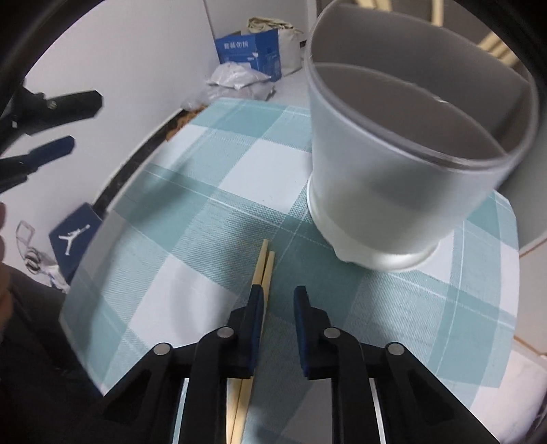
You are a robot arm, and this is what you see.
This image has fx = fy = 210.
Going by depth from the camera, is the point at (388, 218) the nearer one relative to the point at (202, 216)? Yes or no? yes
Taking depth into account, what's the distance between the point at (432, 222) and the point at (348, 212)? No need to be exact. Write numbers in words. forty-one millimetres
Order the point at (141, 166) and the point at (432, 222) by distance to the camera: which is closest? the point at (432, 222)
